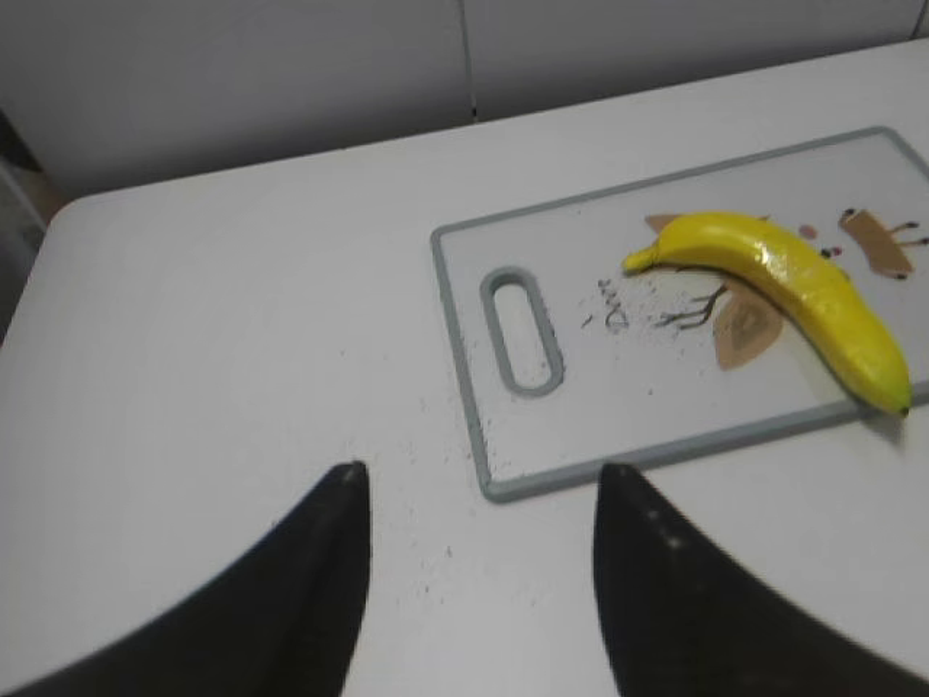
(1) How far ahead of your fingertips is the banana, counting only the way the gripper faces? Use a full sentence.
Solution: Looking down the gripper's axis, the fingertips are behind the banana by 346 millimeters.
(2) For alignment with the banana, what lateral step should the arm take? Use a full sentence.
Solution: The sideways correction needed to align the end effector with the banana is 169 millimeters to the right.
